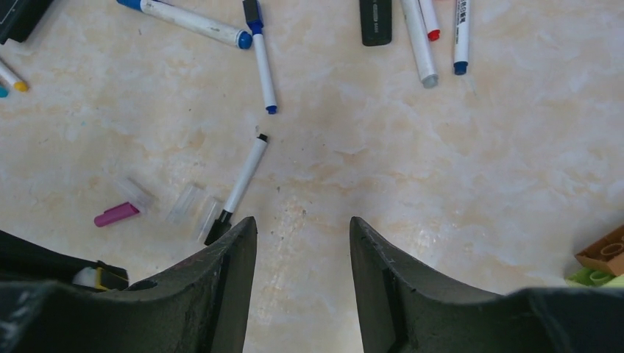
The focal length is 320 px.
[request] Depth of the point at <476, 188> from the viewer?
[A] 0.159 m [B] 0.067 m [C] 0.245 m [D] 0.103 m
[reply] C
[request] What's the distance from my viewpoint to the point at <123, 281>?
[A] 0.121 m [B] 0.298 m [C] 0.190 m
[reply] C
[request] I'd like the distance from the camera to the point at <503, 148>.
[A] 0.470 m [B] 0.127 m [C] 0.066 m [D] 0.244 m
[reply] D
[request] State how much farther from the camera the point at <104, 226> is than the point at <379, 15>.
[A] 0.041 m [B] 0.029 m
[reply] A
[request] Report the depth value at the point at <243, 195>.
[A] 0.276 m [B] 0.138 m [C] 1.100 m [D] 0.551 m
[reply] A
